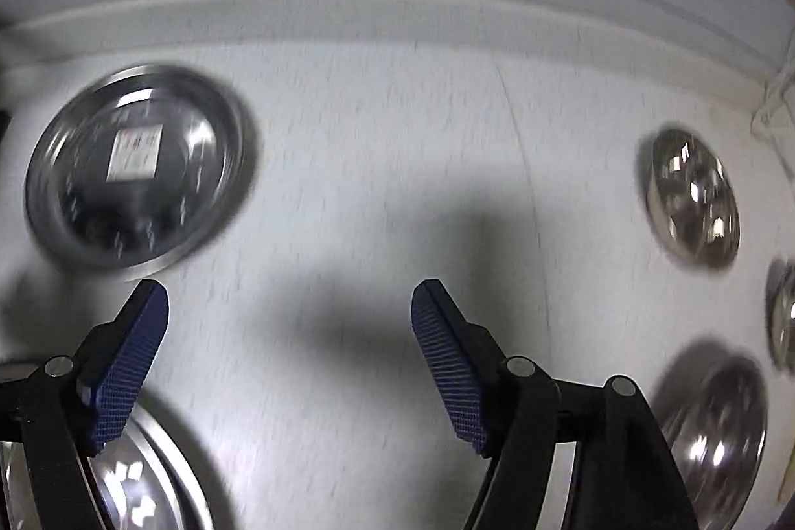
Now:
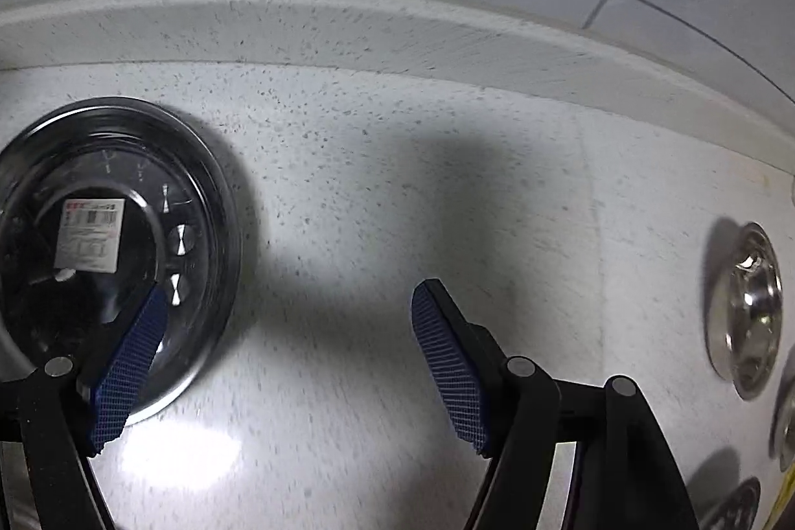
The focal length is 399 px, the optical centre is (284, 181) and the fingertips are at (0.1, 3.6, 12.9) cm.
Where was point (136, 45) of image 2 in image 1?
[167, 31]
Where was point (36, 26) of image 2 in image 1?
[89, 20]
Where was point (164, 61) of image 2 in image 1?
[187, 42]
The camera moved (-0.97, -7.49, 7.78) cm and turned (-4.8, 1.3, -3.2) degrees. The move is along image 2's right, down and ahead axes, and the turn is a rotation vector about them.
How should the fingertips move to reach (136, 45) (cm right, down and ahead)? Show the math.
In image 1: (167, 31)
Lens distortion: too large to triangulate
Depth by eye ≈ 21.3 cm
Right of the camera ≈ -8.7 cm
Down from the camera ≈ -8.0 cm
Offset = (right, down, depth) - fingertips = (-8.7, -8.0, 21.3) - (0.1, 3.6, 12.9) = (-8.8, -11.6, 8.4) cm
Between the fingers? no
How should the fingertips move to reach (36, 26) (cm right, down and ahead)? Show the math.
In image 1: (89, 20)
Lens distortion: too large to triangulate
Depth by eye ≈ 19.6 cm
Right of the camera ≈ -15.2 cm
Down from the camera ≈ -9.5 cm
Offset = (right, down, depth) - fingertips = (-15.2, -9.5, 19.6) - (0.1, 3.6, 12.9) = (-15.3, -13.1, 6.7) cm
Between the fingers? no
